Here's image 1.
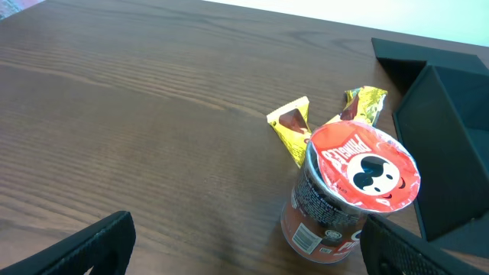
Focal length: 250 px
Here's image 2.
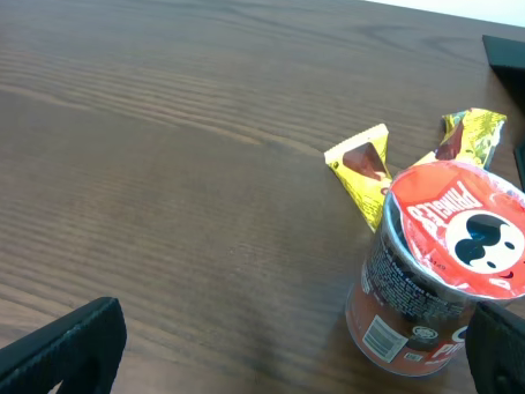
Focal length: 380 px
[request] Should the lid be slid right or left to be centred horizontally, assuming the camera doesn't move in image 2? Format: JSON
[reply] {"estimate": "left"}
